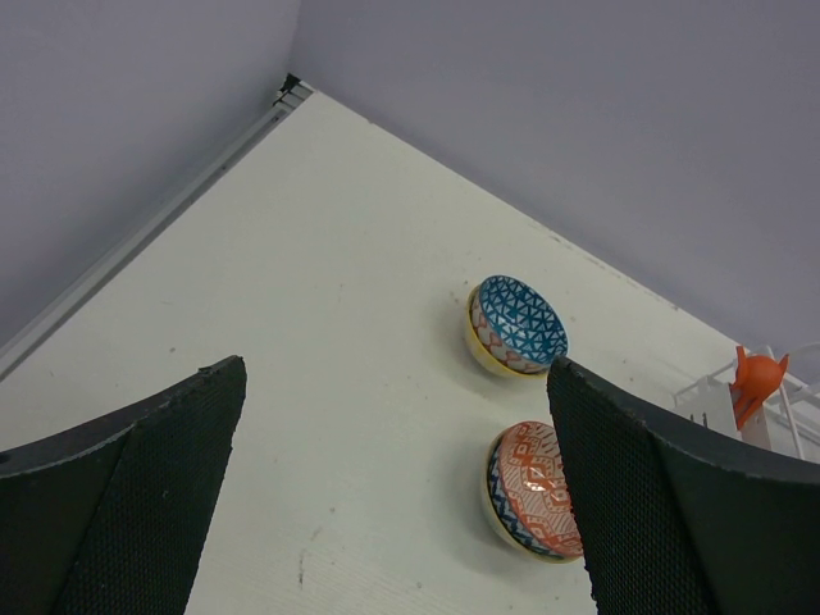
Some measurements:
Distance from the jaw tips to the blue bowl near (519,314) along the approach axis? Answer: Approximately 301 mm
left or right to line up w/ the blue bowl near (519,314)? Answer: Right
